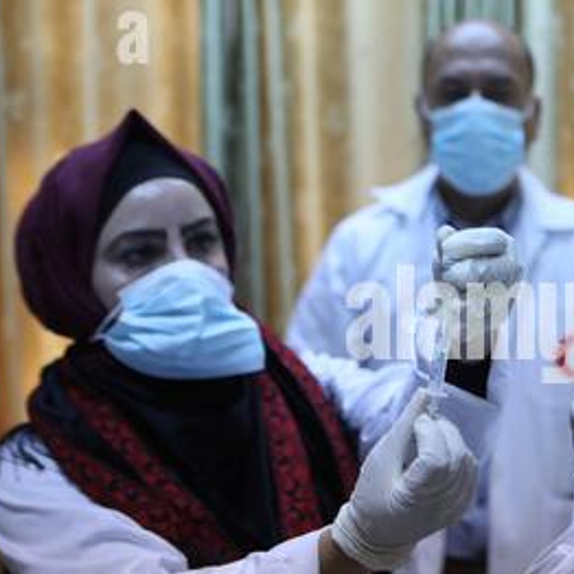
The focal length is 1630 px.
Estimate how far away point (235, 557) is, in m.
1.455
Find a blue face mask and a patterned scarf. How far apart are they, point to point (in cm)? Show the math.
Blue face mask: pixel (182, 325), depth ≈ 151.3 cm
Patterned scarf: pixel (191, 469), depth ≈ 150.6 cm
Difference in the image plane ≈ 13.4 cm
Depth difference = 151.3 − 150.6 = 0.7 cm
Total distance = √(difference in the image plane² + depth difference²) = √(13.4² + 0.7²) = 13.4 cm
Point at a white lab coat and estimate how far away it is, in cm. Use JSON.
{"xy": [152, 572], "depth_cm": 143.8}
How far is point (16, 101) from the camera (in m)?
2.009
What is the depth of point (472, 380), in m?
1.380
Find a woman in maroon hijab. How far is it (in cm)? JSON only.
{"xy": [193, 437], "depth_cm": 151.5}
